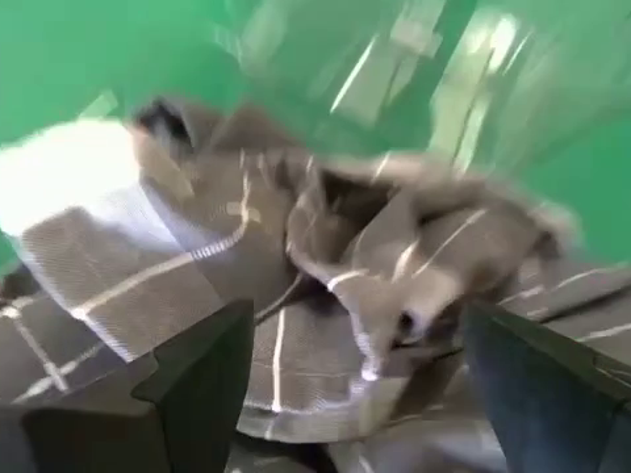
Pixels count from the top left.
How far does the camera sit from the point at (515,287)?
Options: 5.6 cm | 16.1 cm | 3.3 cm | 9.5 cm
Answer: 16.1 cm
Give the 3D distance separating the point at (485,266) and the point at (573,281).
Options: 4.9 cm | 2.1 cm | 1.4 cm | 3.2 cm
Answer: 3.2 cm
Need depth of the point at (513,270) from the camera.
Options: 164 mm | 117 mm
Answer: 164 mm
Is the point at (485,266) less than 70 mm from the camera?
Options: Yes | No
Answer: No
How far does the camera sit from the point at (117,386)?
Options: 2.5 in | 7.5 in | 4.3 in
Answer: 2.5 in
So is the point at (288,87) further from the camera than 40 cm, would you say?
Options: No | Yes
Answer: No
